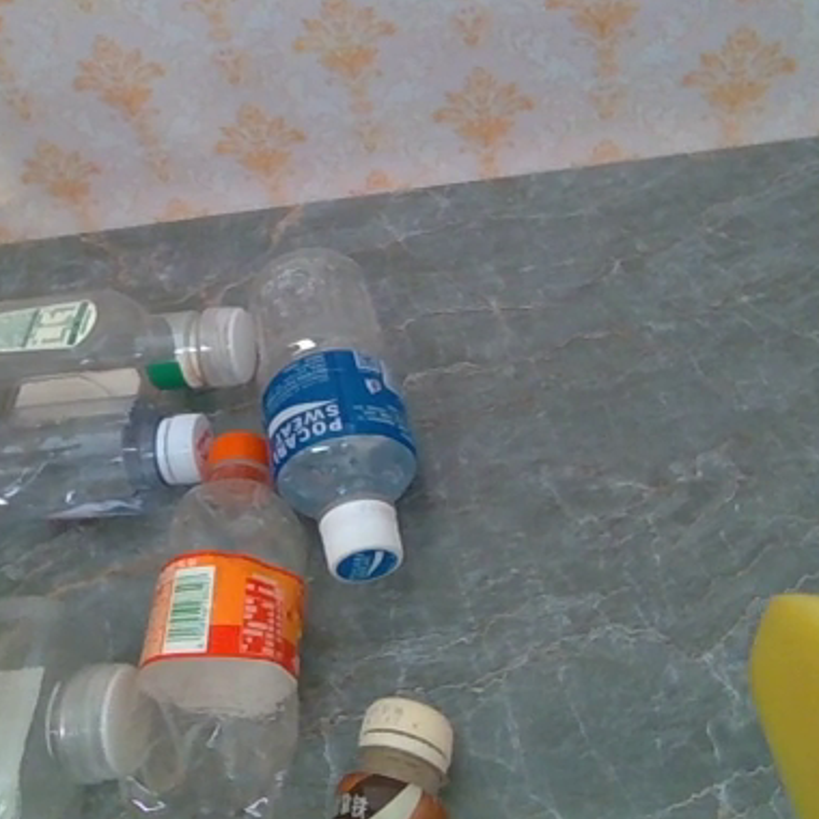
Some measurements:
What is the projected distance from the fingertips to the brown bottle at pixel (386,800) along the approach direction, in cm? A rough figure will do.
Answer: ~10 centimetres
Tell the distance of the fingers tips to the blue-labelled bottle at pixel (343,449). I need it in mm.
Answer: ~246 millimetres
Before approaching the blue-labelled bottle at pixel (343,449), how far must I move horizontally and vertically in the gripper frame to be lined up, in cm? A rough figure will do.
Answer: 1 centimetre right / 12 centimetres down
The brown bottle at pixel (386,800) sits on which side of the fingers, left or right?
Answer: right
